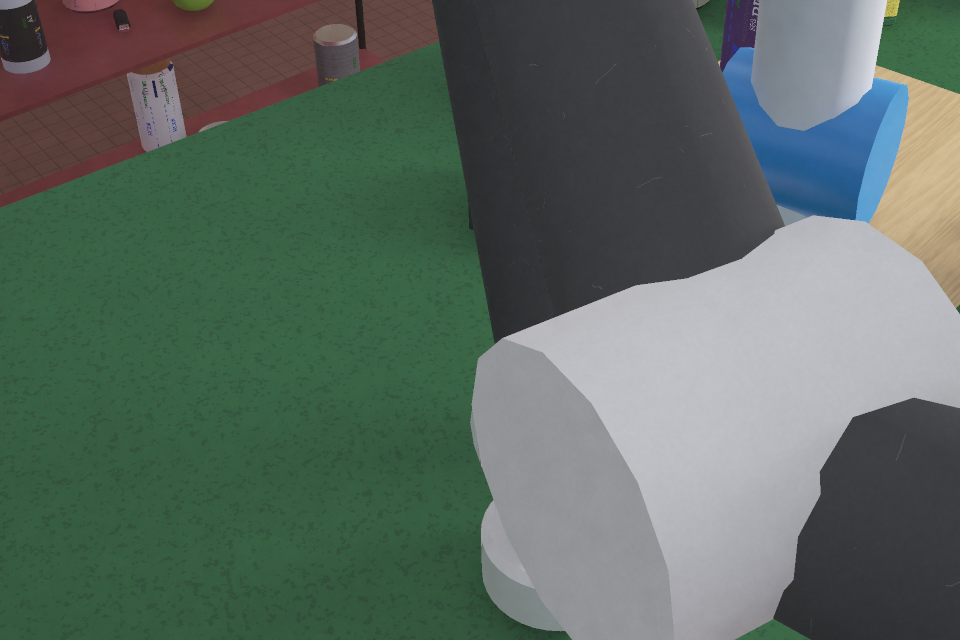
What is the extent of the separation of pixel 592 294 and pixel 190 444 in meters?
0.52

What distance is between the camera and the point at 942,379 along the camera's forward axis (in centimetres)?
18.6

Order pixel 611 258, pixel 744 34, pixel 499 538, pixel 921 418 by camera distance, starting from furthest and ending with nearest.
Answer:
pixel 744 34 → pixel 499 538 → pixel 611 258 → pixel 921 418

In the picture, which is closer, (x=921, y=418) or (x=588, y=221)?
(x=921, y=418)

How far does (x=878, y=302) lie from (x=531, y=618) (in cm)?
42.3

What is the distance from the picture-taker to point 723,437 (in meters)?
0.17

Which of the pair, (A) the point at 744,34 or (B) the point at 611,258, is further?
(A) the point at 744,34

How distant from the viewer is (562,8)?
23.4cm

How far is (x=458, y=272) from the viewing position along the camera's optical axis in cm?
79.6

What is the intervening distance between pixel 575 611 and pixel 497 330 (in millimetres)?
332

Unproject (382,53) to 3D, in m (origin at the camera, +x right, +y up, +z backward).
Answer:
(-0.206, 0.563, -2.822)

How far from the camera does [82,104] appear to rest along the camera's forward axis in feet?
8.81

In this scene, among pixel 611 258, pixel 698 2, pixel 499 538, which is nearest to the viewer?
pixel 611 258

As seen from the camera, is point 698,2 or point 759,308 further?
point 698,2

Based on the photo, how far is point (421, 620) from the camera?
0.60 meters

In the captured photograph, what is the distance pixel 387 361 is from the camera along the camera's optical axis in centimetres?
73.6

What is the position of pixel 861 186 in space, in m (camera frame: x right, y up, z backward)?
(0.157, 0.055, -0.549)

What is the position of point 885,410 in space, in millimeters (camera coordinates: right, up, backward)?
(55, -12, -181)

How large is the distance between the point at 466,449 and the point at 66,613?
0.680 ft

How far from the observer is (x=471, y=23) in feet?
1.54

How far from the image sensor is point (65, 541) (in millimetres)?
640

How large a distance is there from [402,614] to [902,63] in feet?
1.97

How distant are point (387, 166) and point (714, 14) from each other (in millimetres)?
321
